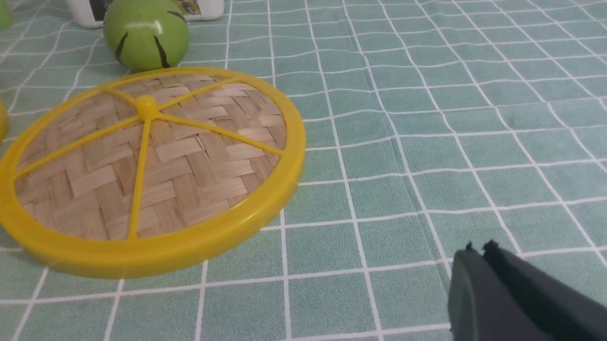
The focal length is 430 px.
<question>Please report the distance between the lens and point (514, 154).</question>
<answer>0.294 m</answer>
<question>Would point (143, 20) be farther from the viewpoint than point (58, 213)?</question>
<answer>yes</answer>
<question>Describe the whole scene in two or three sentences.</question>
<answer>A round woven object with a yellow rim and yellow spokes lies on a pale green tiled surface with light grout lines. A rounded green object sits behind it, with part of a white and dark object at the top edge. A dark shape, probably part of the gripper, shows in the bottom right corner.</answer>
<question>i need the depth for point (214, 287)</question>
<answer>0.226 m</answer>
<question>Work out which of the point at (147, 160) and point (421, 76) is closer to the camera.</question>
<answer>the point at (147, 160)</answer>
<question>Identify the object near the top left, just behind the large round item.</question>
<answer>It is a rounded green object that looks like a fruit or vegetable.</answer>
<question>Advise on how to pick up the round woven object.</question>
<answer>Grip it by its thick yellow rim and keep it level while lifting, without pressing on the woven middle.</answer>
